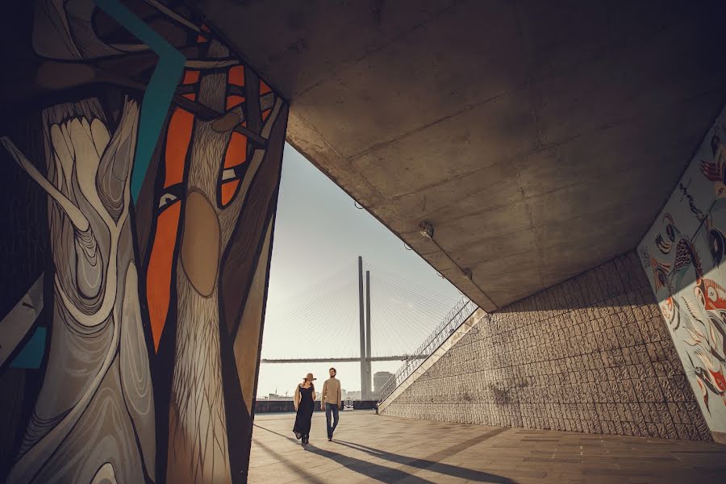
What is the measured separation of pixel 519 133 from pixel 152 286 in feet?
13.2

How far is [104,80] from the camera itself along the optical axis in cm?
205

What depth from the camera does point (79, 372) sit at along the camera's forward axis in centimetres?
164

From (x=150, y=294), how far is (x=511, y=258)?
6.80 metres

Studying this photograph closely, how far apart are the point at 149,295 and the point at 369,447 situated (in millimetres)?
4836

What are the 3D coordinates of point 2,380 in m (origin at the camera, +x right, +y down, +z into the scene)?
(-1.47, 0.56, 1.36)

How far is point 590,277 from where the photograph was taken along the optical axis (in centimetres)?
797

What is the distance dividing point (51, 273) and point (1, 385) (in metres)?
0.51

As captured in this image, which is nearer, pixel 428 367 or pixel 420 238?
pixel 420 238

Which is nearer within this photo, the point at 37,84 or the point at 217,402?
the point at 37,84

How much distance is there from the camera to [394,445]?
5734 mm

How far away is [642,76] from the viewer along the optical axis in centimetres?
337

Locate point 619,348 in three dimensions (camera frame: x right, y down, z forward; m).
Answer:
(5.43, 2.24, 7.06)

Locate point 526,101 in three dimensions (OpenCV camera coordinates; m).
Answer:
(1.74, -1.50, 3.57)

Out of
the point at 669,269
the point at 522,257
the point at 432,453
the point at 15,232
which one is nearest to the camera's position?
the point at 15,232

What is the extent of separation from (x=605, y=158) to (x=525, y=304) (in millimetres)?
6099

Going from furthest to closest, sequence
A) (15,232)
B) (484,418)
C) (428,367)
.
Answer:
(428,367) → (484,418) → (15,232)

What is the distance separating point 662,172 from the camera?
4.84 m

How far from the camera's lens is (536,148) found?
13.8ft

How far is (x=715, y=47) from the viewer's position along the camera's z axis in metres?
3.12

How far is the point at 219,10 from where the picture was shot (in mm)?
2627

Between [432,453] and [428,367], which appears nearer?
[432,453]

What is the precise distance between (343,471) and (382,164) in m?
3.63
